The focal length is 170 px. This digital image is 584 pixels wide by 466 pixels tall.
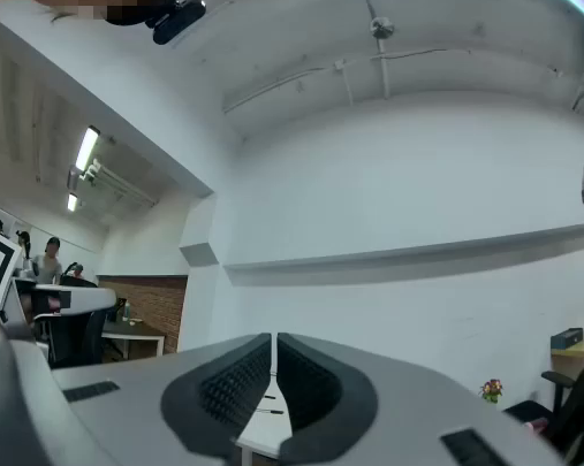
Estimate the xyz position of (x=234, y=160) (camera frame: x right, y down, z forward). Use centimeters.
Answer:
(-65.7, -85.8, 189.6)

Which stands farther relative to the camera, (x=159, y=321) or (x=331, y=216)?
(x=159, y=321)

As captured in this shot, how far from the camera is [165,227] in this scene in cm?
213.4

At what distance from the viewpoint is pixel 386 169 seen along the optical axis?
116.0cm

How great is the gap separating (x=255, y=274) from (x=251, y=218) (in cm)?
47.3

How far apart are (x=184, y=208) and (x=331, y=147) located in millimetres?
1930

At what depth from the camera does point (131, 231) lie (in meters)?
2.767

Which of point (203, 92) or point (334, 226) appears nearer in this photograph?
point (334, 226)

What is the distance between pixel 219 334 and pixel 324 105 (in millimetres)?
2458

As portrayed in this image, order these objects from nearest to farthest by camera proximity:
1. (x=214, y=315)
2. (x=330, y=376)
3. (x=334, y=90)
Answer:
(x=330, y=376) < (x=214, y=315) < (x=334, y=90)

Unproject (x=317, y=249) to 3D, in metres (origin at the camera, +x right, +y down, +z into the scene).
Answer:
(0.161, 0.101, 1.100)

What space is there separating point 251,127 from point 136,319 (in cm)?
305.8

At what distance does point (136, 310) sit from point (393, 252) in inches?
128.47

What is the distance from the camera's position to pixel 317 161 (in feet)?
4.719

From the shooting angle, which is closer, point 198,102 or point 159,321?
point 198,102

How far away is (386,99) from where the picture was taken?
4.901ft

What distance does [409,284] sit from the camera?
3.079 feet

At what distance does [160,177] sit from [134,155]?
610 millimetres

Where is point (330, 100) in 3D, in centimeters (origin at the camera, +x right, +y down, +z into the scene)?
(43.7, -144.1, 166.4)

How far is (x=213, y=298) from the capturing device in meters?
1.199

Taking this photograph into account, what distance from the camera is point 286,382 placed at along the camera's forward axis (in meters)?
0.084

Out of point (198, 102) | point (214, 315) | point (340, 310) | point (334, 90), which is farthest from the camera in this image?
point (334, 90)

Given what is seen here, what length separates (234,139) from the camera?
1.947 metres
